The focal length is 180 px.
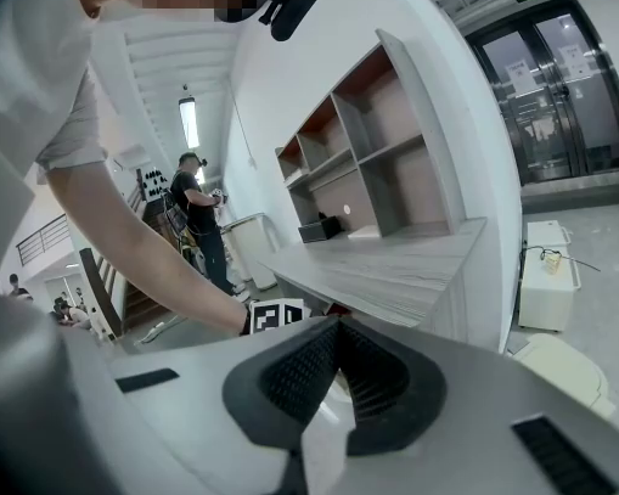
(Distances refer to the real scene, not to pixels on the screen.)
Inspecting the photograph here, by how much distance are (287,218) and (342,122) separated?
125.5cm

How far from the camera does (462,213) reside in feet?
1.368

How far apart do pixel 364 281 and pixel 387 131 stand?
0.535m

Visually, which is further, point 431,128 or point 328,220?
point 328,220

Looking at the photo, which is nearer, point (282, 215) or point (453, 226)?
point (453, 226)

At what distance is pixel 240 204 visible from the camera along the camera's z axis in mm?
3715

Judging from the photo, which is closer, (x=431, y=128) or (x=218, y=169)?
(x=431, y=128)

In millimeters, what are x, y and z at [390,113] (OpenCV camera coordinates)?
(270, -462, 495)

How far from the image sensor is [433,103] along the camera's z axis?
1.183 feet

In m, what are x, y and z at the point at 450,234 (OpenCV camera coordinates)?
(0.373, -0.028, 0.403)

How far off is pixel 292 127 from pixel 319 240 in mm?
754

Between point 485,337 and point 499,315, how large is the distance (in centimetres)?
14.6

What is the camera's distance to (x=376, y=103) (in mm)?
518

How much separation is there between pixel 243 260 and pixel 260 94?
1.640m

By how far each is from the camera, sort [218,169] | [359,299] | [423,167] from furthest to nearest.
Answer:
1. [218,169]
2. [423,167]
3. [359,299]

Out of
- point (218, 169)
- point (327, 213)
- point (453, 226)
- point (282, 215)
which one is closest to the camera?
point (453, 226)

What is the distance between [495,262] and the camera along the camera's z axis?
40.7 centimetres

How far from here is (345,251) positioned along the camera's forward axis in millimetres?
648

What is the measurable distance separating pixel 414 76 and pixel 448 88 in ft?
0.348

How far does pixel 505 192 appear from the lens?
1.030 feet

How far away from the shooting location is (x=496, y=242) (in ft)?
1.262

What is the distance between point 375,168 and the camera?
0.596m

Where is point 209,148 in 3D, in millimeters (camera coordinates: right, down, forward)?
(-2264, -2083, 3555)
